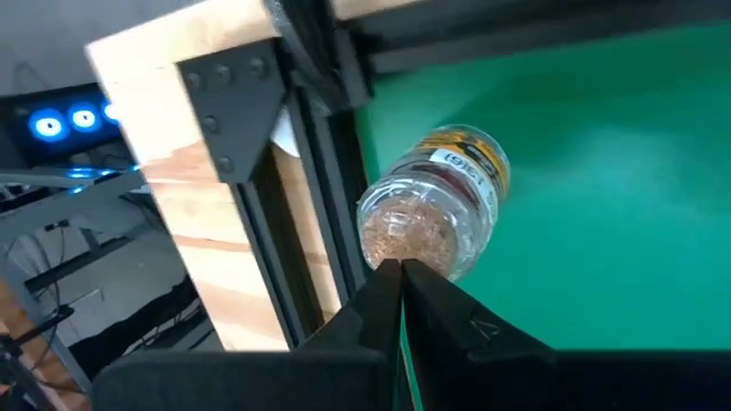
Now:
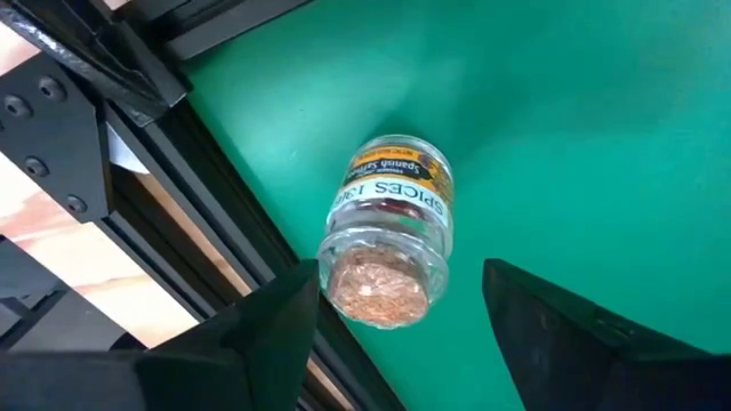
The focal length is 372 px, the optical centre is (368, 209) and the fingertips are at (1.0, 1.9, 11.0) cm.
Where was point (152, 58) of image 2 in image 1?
[354, 64]
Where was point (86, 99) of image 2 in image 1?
[281, 83]
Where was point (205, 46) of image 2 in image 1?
[400, 65]
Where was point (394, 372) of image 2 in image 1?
out of view
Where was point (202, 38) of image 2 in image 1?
[400, 59]
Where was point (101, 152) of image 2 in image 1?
[267, 128]
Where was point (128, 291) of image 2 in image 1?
[218, 254]
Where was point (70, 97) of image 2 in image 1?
[269, 78]
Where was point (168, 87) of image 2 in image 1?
[355, 89]
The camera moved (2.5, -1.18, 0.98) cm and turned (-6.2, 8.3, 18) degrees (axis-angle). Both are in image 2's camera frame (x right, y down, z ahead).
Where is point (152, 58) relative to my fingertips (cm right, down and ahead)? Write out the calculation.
In image 1: (354, 64)
Lens distortion: small
Corrected for the turn = (354, 64) rotated by (6.2, -8.3, -18) degrees = (244, 33)
Shift in x = 244 - 152 = 92 px
Pixels from centre = 244 - 368 = -124 px
Depth = (focal length * move right - pixels from centre * move ahead) / shift = (372 * 2.5 - (-124) * 0.98) / 92 = (930 - (-121.52)) / 92 = 1051.52 / 92 = 11.4 cm
Right of the camera = (x - centre x) * depth / focal length = (152 - 368) * 11.4 / 372 = -6.6 cm
Down from the camera = (y - centre y) * depth / focal length = (58 - 209) * 11.4 / 372 = -4.6 cm
Offset = (right, down, depth) - fingertips = (-6.6, -4.6, 11.4) - (1.0, 1.9, 11.0) = (-7.6, -6.5, 0.4) cm
If I closed now, would that point be between the fingertips? no
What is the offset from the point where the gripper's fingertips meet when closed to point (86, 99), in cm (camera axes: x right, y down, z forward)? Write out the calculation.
In image 1: (281, 83)
Lens distortion: small
Corrected for the turn = (281, 83) rotated by (6.2, -8.3, -18) degrees = (172, 74)
Shift in x = 172 - 86 = 86 px
Pixels from centre = 172 - 368 = -196 px
Depth = (focal length * move right - pixels from centre * move ahead) / shift = (372 * 2.5 - (-196) * 0.98) / 86 = (930 - (-192.08)) / 86 = 1122.08 / 86 = 13.0 cm
Right of the camera: about -10.0 cm
Down from the camera: about -3.9 cm
Offset = (right, down, depth) - fingertips = (-10.0, -3.9, 13.0) - (1.0, 1.9, 11.0) = (-11.0, -5.8, 2.0) cm
If I closed now, would that point be between the fingertips? no
